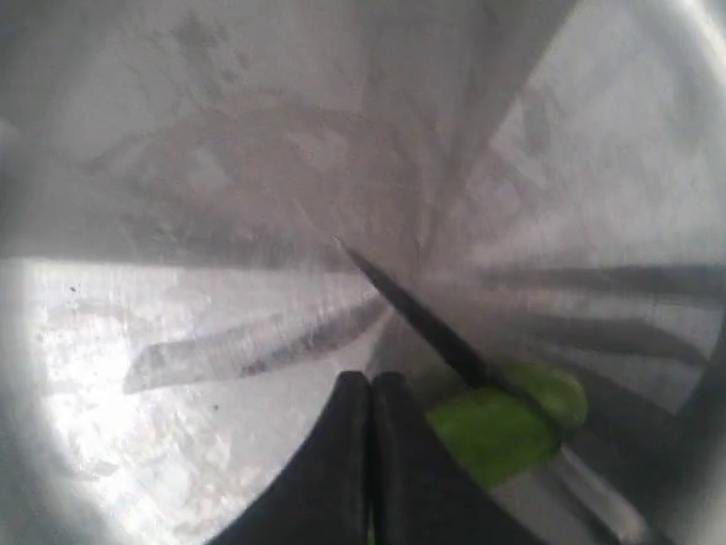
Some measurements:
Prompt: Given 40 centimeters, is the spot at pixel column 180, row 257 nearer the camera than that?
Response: Yes.

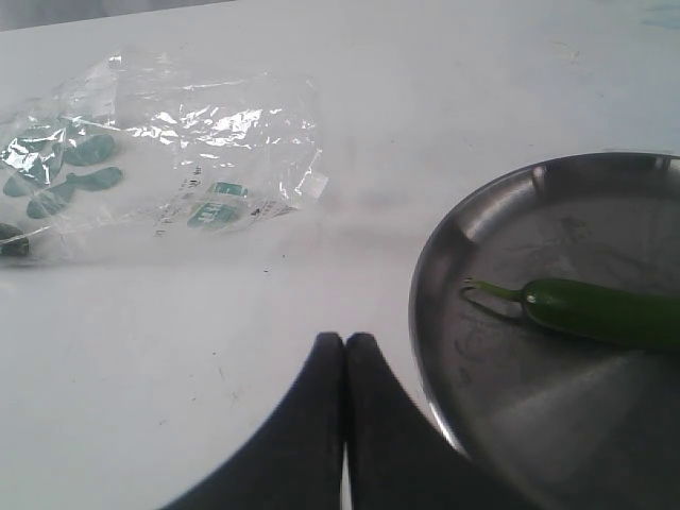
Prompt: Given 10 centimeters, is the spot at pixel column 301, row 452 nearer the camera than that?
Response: Yes.

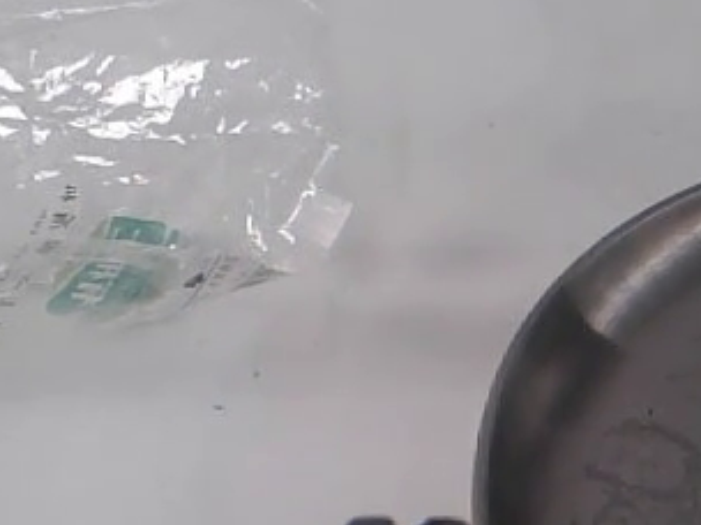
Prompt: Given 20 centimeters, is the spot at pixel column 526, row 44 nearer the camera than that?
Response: No.

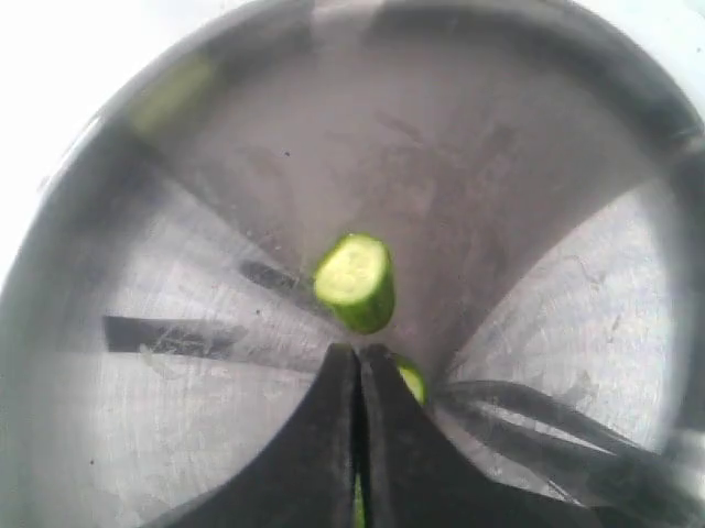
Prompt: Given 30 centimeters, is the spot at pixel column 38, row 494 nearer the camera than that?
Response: Yes.

